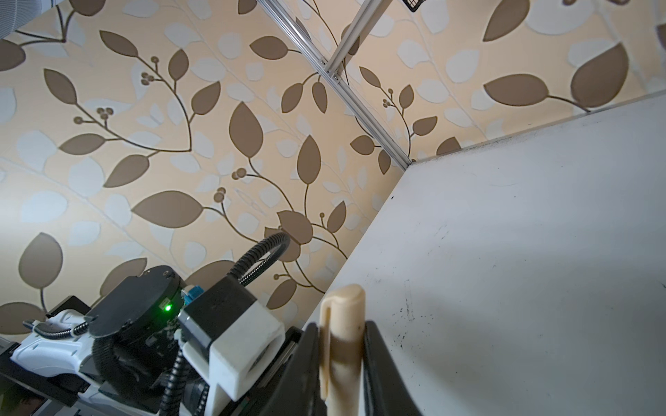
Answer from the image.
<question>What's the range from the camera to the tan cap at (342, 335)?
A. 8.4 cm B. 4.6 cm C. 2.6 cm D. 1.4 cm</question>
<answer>A</answer>
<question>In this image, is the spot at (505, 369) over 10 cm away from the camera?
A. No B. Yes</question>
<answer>B</answer>
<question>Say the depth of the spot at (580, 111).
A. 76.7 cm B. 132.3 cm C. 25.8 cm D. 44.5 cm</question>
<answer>D</answer>
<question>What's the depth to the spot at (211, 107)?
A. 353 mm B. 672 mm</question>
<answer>B</answer>
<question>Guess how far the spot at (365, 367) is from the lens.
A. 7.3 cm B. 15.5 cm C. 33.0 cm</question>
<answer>A</answer>
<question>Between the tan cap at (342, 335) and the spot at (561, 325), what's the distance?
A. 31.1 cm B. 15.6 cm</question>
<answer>A</answer>
